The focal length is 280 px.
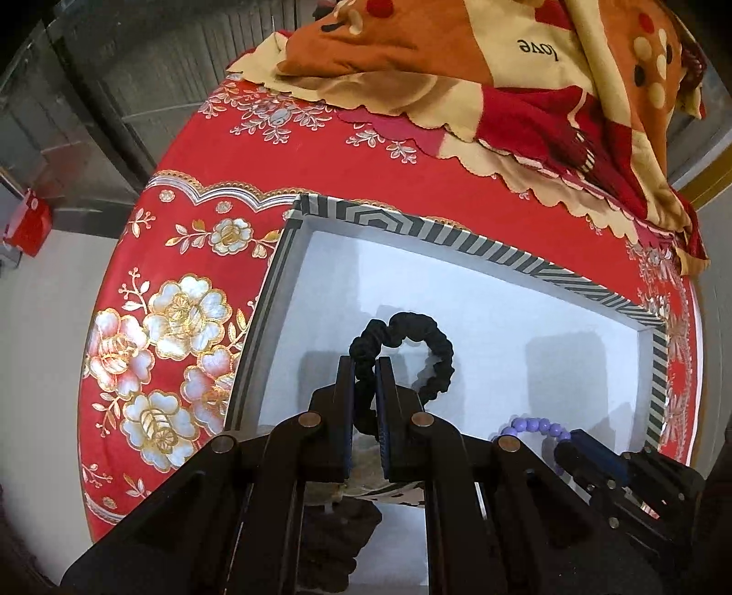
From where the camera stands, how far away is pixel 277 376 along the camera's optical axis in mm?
146

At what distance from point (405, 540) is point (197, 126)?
353 mm

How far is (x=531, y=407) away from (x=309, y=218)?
0.18 metres

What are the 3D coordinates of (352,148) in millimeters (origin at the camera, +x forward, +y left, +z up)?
(198, 8, 118)

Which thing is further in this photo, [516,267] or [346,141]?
[346,141]

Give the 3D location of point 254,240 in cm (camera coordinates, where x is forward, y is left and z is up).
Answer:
(17.0, 6.9, 3.8)

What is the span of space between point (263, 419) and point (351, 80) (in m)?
0.28

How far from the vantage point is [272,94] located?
8.31 inches

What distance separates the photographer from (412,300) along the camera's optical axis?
164 millimetres

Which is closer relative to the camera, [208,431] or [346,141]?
[208,431]

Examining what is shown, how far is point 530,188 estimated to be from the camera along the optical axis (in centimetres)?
20.3

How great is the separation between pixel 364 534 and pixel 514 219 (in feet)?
0.78

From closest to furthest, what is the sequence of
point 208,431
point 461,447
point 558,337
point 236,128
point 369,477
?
point 461,447 → point 369,477 → point 208,431 → point 558,337 → point 236,128

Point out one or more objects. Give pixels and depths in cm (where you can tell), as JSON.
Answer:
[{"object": "red flowered tablecloth", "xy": [182, 298], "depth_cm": 15.4}, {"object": "black scrunchie hair tie", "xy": [426, 340]}, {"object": "striped-rim tray", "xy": [462, 241], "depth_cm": 14.8}, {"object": "purple bracelet", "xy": [533, 424]}]

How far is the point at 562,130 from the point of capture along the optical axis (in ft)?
0.65

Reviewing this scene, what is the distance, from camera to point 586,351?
16.6cm

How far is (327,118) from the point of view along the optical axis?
206mm

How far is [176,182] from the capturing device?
170 millimetres
